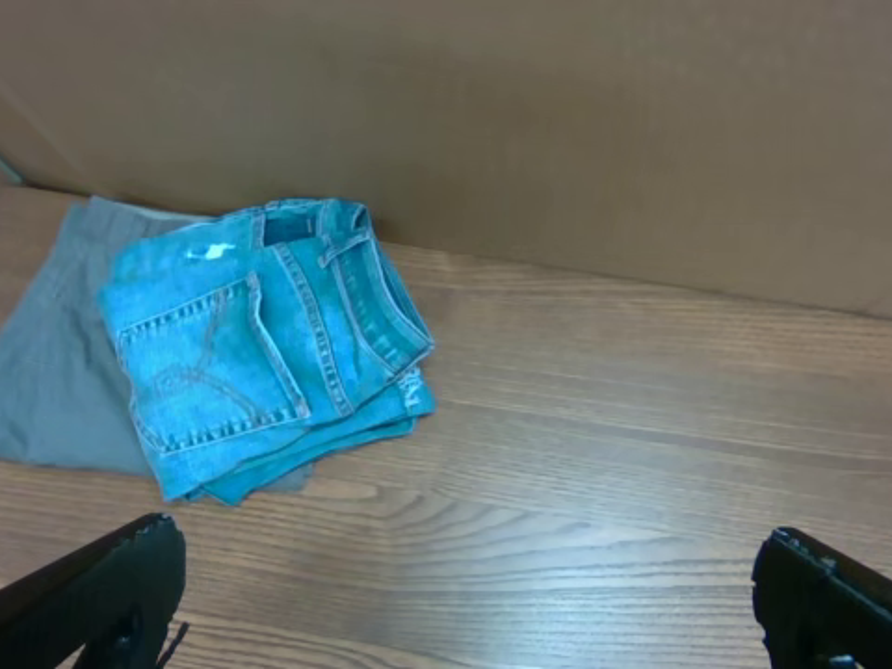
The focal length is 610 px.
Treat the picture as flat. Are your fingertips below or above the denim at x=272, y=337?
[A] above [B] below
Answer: B
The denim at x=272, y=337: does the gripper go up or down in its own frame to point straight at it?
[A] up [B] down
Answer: B
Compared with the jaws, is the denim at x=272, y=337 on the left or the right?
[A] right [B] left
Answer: B
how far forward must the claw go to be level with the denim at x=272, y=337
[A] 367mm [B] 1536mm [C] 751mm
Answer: A
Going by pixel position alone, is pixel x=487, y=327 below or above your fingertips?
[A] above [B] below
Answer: A
